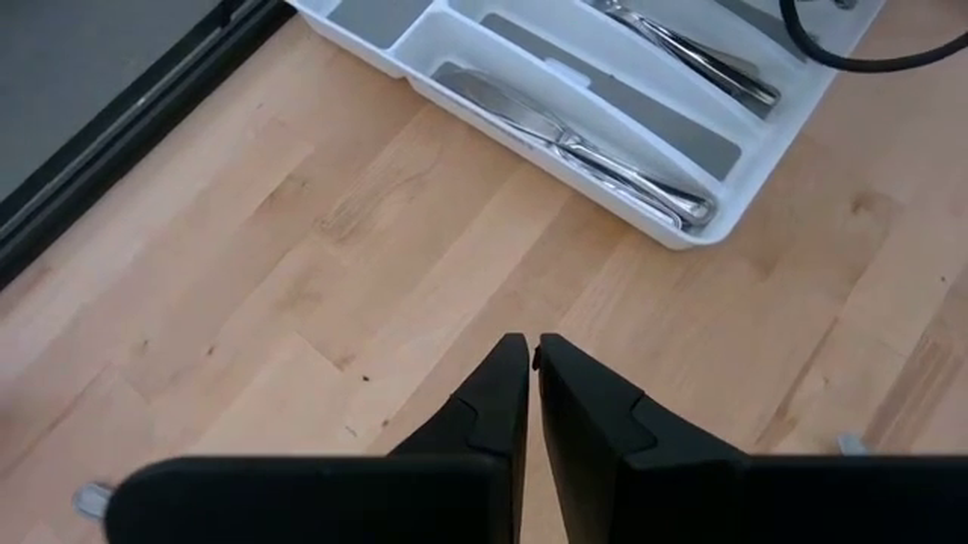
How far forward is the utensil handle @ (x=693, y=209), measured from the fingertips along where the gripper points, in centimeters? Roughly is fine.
23 cm
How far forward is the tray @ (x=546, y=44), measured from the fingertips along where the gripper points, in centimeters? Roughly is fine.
33 cm
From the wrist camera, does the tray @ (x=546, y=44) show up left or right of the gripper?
right
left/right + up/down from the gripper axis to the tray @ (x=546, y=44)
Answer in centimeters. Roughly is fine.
4 cm to the right, 10 cm up
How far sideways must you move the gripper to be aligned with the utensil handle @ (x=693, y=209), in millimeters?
128 mm to the right
